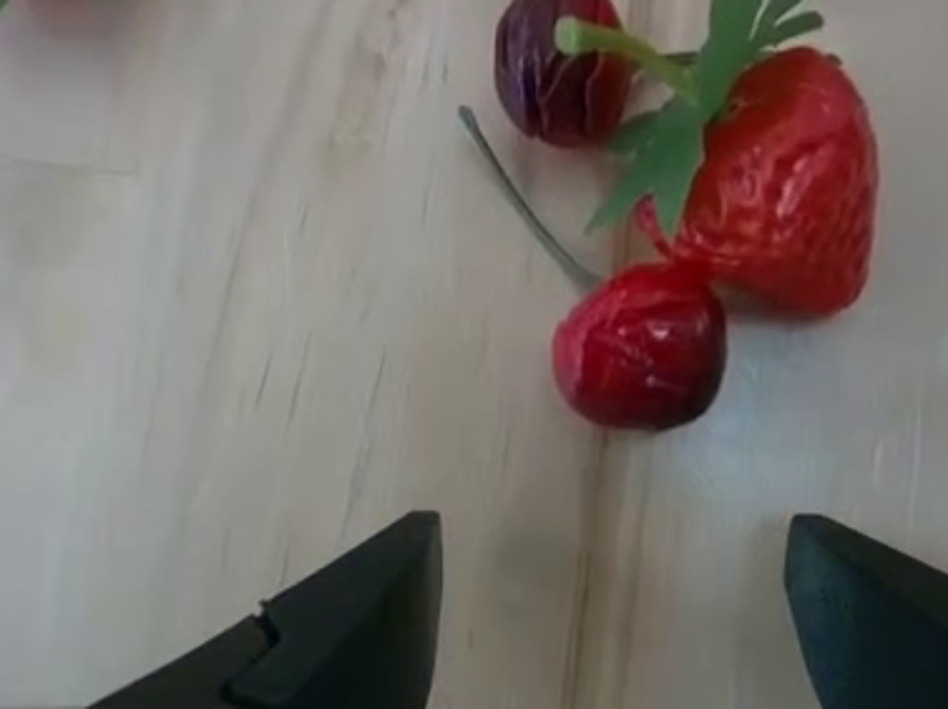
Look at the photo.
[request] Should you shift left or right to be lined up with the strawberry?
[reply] right
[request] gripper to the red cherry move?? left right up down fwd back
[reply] 0.1 inches to the right, 1.1 inches up and 0.1 inches forward
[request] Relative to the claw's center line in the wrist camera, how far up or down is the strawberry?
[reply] 1.9 inches up
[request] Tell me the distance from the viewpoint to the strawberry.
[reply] around 3.8 inches
